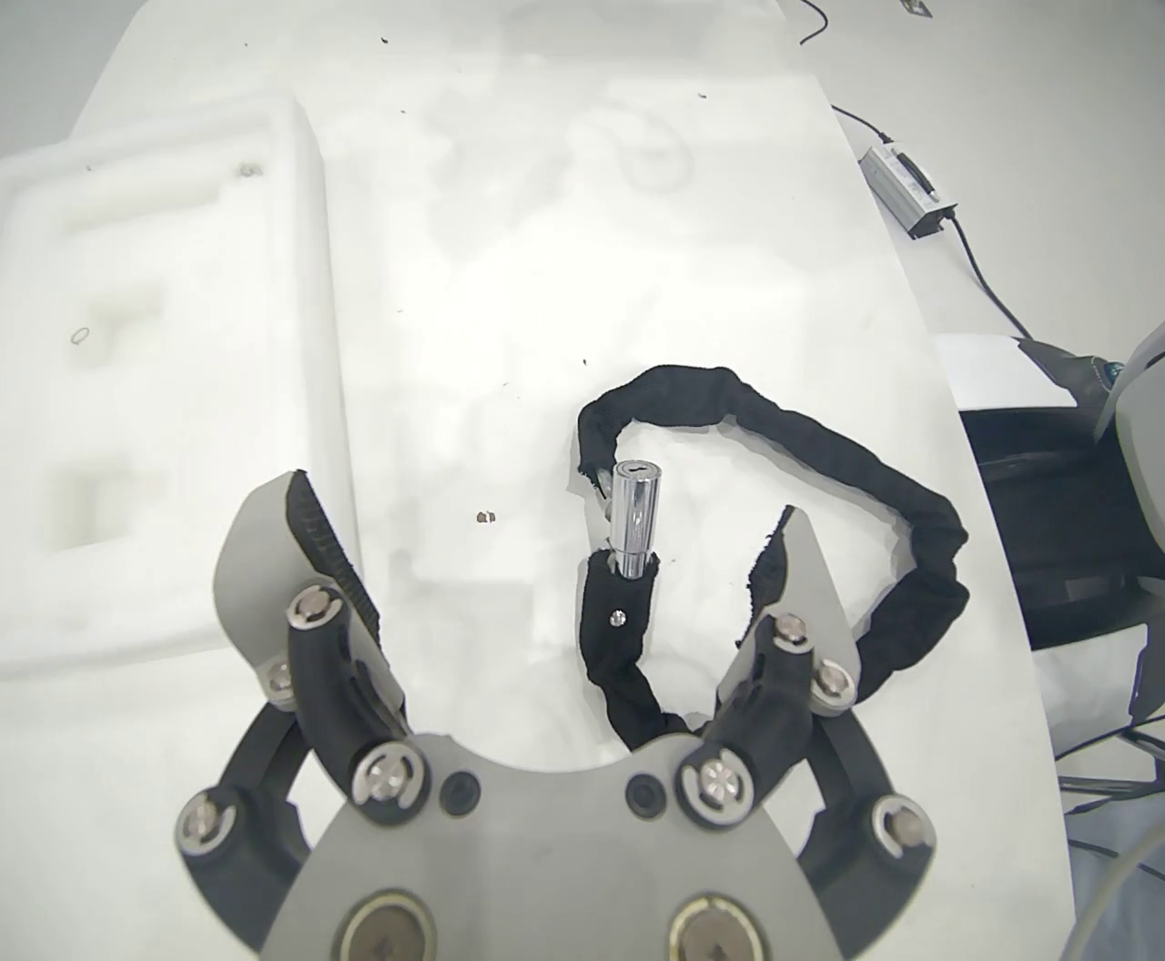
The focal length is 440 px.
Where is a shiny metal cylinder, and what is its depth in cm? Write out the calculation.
Pixel: (637, 479)
Edges: (626, 577), (637, 461)
Apparent size = sqrt((637 - 626)^2 + (577 - 461)^2) = 117 px
True size ≈ 4.8 cm
Depth = focal length * true size / apparent size = 440 * 4.8 / 117 = 18.1 cm
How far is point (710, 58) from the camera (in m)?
0.337
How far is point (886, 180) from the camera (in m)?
1.096
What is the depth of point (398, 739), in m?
0.067
